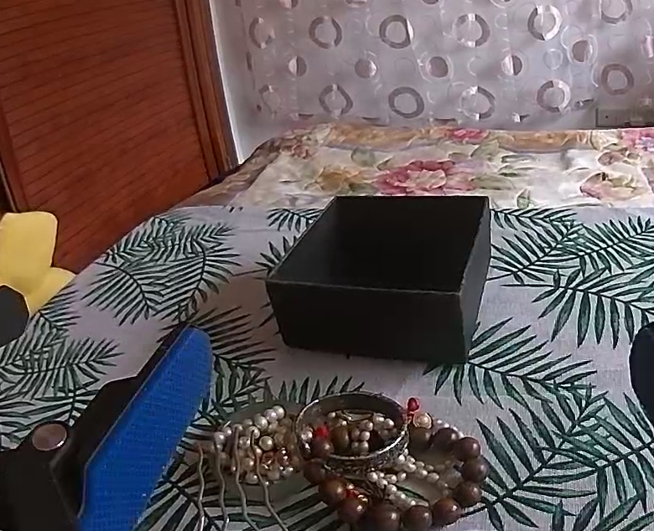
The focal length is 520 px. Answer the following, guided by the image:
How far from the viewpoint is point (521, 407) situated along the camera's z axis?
0.886 ft

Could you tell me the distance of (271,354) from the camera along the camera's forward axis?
1.176ft

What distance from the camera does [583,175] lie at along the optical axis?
1.12 metres

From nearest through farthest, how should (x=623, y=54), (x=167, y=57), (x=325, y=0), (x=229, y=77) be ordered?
(x=167, y=57)
(x=623, y=54)
(x=325, y=0)
(x=229, y=77)

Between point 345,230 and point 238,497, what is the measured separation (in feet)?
0.77

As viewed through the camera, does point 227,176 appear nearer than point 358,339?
No

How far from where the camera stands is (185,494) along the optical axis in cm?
26.5

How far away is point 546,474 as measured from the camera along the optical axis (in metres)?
0.23

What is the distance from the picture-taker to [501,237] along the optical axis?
16.68 inches

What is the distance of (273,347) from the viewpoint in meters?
0.36

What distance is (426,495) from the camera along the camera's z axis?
0.779 feet

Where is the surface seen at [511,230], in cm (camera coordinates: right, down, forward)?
(16.0, -2.8, 42.9)

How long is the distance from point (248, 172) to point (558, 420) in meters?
1.25

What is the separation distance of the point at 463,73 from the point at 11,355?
6.725ft

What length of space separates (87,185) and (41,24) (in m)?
0.38

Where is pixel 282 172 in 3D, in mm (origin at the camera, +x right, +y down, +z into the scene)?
(-122, -243, 1361)

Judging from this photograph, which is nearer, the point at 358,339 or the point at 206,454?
the point at 206,454

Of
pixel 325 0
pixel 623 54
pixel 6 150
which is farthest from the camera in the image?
pixel 325 0

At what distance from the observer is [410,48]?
204.7cm

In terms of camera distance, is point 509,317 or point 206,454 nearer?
point 206,454

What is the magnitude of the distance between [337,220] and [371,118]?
197.2cm

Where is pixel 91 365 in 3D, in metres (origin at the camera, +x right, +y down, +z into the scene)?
(-0.189, 0.084, 0.379)

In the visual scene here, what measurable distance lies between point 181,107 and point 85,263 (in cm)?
54.9
